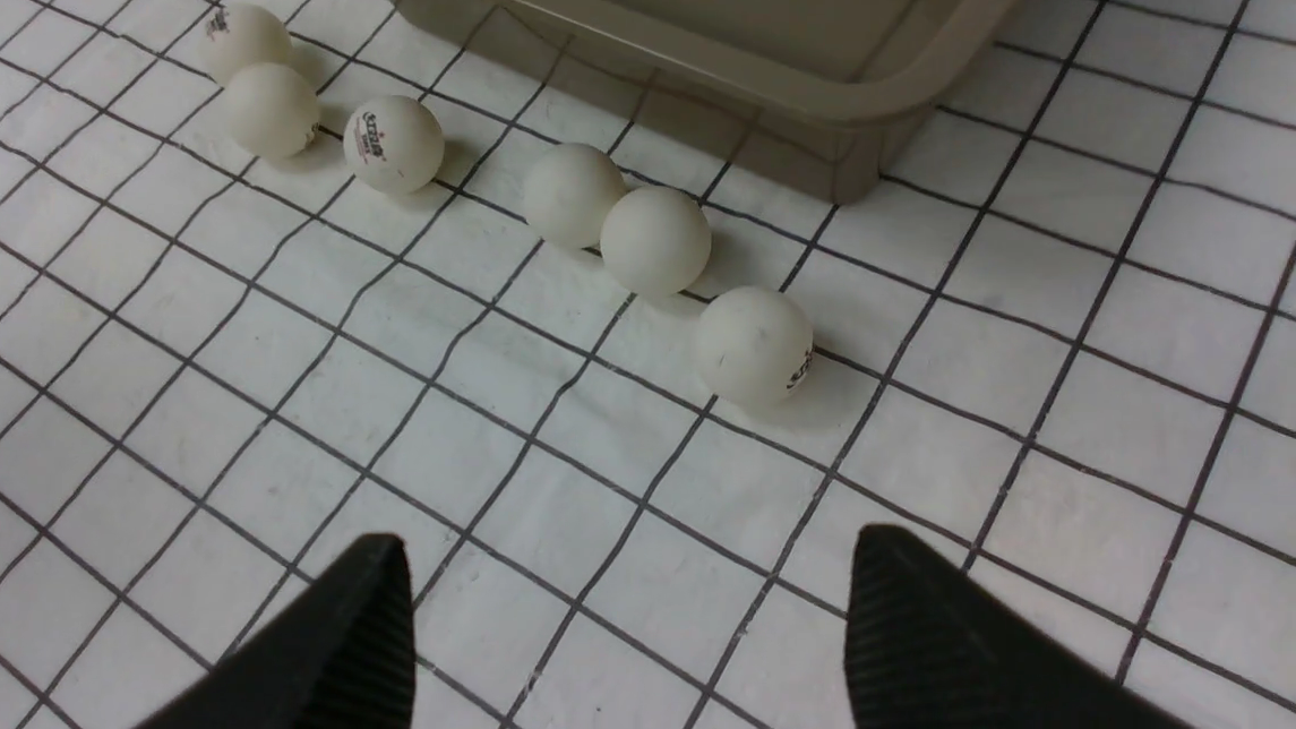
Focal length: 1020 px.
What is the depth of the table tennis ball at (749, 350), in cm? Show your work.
Real size ≈ 3.2 cm
Edge pixels: (725, 399), (779, 292)
Size in pixels = √((779 − 725)² + (399 − 292)²) = 120 px
Depth = focal length × real size / size in pixels = 1020 × 3.2 / 120 = 27.2 cm
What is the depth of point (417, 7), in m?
0.351
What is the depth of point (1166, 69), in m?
0.283
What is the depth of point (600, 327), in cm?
30.7
